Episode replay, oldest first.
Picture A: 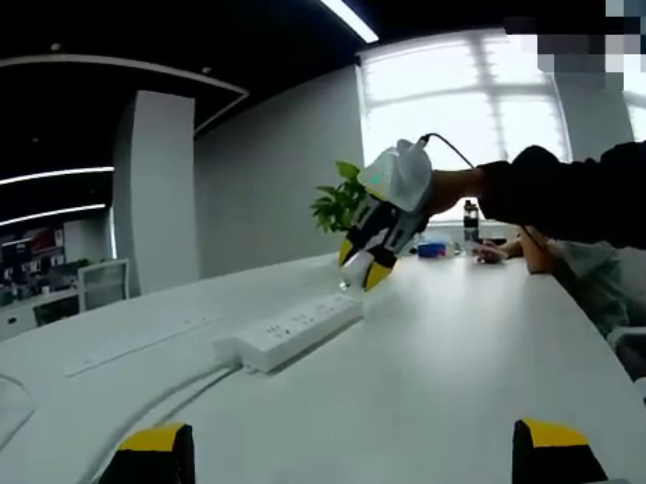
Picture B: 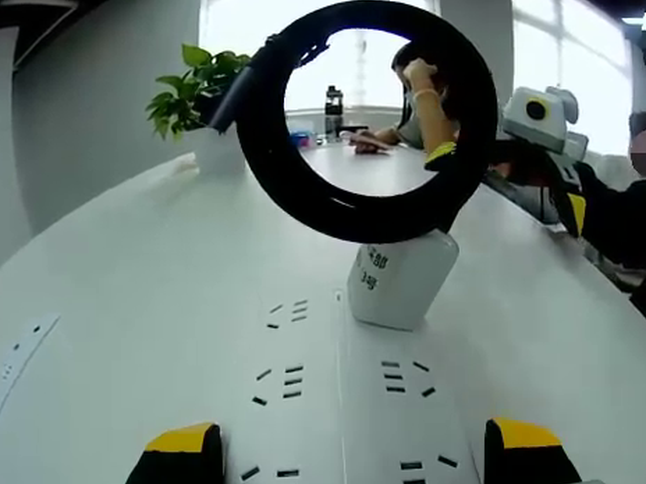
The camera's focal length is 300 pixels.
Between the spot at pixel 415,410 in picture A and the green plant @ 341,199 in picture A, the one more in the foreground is the spot at pixel 415,410 in picture A.
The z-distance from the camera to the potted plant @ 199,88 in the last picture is 61.8 cm.
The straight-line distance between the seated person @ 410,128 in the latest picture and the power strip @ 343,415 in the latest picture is 98.0 cm.
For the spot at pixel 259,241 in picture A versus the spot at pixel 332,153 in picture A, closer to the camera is the spot at pixel 332,153 in picture A.
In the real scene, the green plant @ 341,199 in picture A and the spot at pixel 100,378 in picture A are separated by 87.2 cm, point to point.
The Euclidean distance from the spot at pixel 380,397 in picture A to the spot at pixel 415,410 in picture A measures 3.4 cm.
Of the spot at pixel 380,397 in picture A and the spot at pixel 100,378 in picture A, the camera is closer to the spot at pixel 380,397 in picture A.
